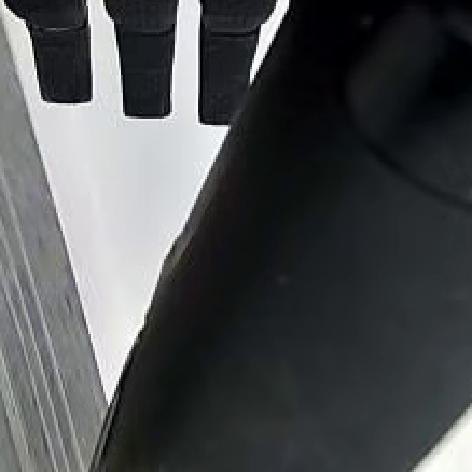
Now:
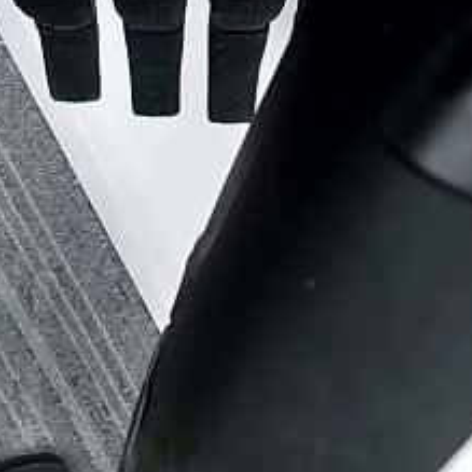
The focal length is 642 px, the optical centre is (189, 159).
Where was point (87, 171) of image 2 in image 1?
[72, 193]
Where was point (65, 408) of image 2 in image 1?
[3, 395]
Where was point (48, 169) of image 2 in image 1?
[32, 185]
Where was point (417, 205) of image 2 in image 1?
on the gripper
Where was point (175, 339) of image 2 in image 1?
on the gripper
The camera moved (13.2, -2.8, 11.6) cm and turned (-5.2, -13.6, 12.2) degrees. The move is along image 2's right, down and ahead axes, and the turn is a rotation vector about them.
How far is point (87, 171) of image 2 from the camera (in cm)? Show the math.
In image 1: (72, 193)
Lens distortion: small
Corrected for the turn = (72, 193) rotated by (5.2, 13.6, -12.2) degrees = (228, 142)
Parallax in x = 228 - 87 = 141 px
Pixels from centre = 228 - 189 = 39 px
Depth = (focal length * move right - pixels from centre * move ahead) / parallax = (642 * 13.2 - 39 * 11.6) / 141 = (8474.4 - 452.4) / 141 = 8022 / 141 = 56.9 cm
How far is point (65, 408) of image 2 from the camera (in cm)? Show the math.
In image 1: (3, 395)
Lens distortion: small
Corrected for the turn = (3, 395) rotated by (5.2, 13.6, -12.2) degrees = (207, 341)
Parallax in x = 207 - 65 = 142 px
Pixels from centre = 207 - 189 = 18 px
Depth = (focal length * move right - pixels from centre * move ahead) / parallax = (642 * 13.2 - 18 * 11.6) / 142 = (8474.4 - 208.8) / 142 = 8265.6 / 142 = 58.2 cm
